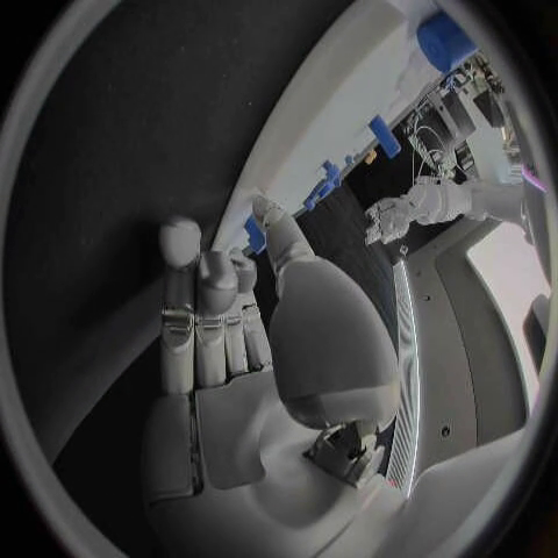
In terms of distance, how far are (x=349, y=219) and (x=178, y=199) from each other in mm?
1976

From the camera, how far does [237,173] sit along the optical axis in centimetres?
8.5

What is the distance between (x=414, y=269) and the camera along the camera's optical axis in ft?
6.185

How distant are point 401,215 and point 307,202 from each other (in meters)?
0.278

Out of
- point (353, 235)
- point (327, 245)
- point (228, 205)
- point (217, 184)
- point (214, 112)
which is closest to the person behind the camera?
point (214, 112)

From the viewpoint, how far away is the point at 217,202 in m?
0.093

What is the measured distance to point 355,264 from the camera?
1.343 meters

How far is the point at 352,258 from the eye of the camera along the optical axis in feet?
4.468

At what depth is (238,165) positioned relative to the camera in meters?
0.080

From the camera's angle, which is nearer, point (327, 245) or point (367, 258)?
point (327, 245)

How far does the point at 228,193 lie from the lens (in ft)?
0.311

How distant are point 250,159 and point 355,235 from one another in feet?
6.048

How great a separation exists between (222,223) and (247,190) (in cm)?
3.4

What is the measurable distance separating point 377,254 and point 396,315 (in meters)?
0.743

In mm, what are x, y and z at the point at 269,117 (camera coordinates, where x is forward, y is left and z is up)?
(62, 3, 64)

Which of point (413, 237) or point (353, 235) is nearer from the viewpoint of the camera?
point (353, 235)

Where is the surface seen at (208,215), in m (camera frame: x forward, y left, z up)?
(0.095, 0.043, 0.033)

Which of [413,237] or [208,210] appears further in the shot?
[413,237]

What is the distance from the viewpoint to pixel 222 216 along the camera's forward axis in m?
0.111

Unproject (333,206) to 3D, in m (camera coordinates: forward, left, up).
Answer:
(1.537, -0.626, 0.620)

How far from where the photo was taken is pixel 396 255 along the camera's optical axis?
91.09 inches

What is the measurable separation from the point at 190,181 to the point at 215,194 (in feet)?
0.080

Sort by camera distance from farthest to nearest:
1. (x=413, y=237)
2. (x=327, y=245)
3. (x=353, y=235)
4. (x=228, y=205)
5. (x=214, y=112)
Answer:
(x=413, y=237) → (x=353, y=235) → (x=327, y=245) → (x=228, y=205) → (x=214, y=112)
